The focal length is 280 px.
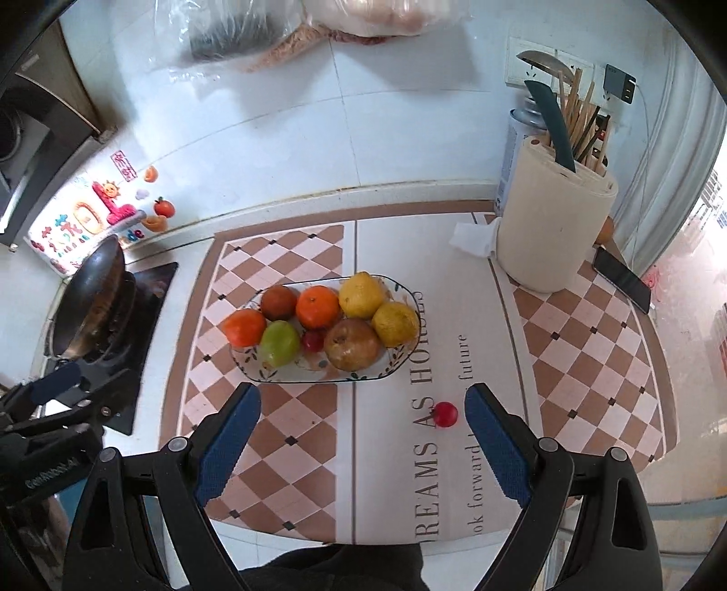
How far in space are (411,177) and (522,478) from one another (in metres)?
0.52

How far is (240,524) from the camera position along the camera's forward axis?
0.27 m

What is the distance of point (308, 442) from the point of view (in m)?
0.33

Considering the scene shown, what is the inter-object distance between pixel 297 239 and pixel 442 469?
0.45 metres

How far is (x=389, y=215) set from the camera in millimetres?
510

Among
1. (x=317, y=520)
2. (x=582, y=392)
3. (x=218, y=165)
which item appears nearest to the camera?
(x=317, y=520)

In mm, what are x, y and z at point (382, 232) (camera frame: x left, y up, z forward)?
(-37, 136, 489)

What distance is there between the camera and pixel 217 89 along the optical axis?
29.5 centimetres

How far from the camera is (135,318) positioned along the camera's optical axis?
0.48 m

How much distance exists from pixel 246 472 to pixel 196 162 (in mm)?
531

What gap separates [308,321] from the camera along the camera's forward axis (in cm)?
36.7

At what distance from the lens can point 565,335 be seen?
0.34m

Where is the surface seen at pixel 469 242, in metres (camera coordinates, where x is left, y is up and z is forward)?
(-0.180, 0.110, 0.438)

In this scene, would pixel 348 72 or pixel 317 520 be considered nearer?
pixel 317 520

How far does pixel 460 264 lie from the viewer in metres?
0.43

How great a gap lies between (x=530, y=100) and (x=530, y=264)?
25.8cm

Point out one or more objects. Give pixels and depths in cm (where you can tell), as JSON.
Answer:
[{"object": "phone", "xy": [621, 278]}, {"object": "cream utensil holder", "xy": [555, 227], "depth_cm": 28.2}, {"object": "patterned oval plate", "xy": [273, 374], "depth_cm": 36.2}]

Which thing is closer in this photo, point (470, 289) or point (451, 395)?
point (451, 395)
